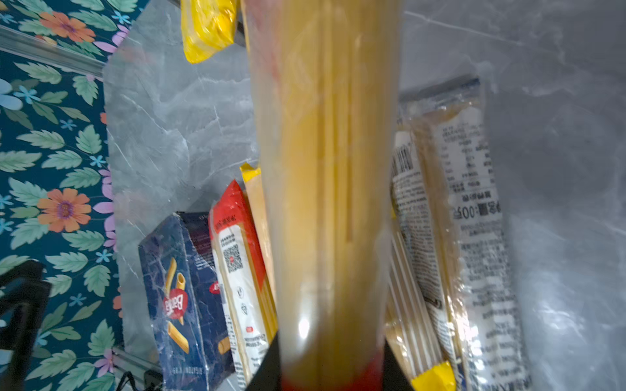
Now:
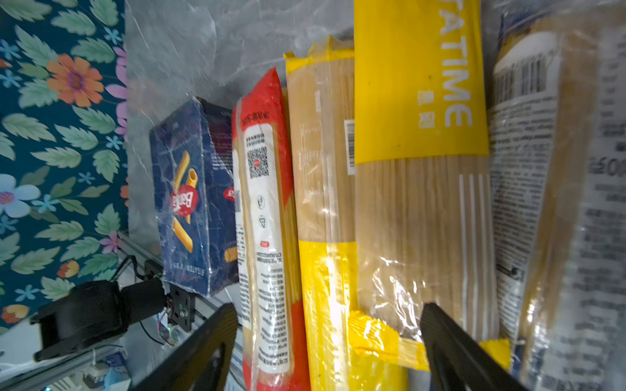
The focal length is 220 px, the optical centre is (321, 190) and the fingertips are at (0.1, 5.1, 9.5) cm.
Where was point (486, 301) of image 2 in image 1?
[422, 333]
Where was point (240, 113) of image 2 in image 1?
[213, 220]
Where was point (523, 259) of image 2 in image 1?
[437, 291]
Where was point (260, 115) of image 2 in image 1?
[228, 219]
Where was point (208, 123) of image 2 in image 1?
[189, 231]
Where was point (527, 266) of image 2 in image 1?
[441, 296]
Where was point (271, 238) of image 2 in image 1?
[253, 322]
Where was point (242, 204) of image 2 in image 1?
[226, 296]
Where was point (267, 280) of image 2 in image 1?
[257, 362]
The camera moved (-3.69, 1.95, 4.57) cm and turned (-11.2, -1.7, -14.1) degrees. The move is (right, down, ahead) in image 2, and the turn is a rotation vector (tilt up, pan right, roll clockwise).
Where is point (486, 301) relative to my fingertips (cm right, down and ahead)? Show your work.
Match in image 1: (422, 333)
Lens distortion: small
Corrected for the turn = (422, 333) rotated by (11.2, 1.7, 14.1) degrees = (389, 298)
Parallax in x = 389 − 486 = -97 px
Pixels from centre = 389 − 321 = 68 px
Depth = (focal length × move right − pixels from centre × move ahead) ÷ parallax = (220 × (-3.69) − 68 × 4.57) ÷ (-97) = (-811.8 − 310.76) ÷ (-97) = -1122.56 ÷ (-97) = 11.6 cm
Right of the camera ≈ 8.8 cm
Down from the camera ≈ 5.5 cm
From the fingertips = (right, down, depth) − fingertips = (8.8, 5.5, 11.6) − (0.1, 5.1, 9.5) = (8.7, 0.4, 2.1) cm
If I closed now, would that point be between the fingertips? no
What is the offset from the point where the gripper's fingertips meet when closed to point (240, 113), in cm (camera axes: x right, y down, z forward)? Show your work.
Match in image 1: (213, 220)
Lens distortion: small, but non-square pixels can throw off triangulation
Depth ≈ 19.7 cm
Right of the camera ≈ -7.3 cm
Down from the camera ≈ -6.5 cm
From the fingertips = (right, down, depth) − fingertips = (-7.3, -6.5, 19.7) − (0.1, 5.1, 9.5) = (-7.4, -11.6, 10.2) cm
If I closed now, would that point be between the fingertips? no
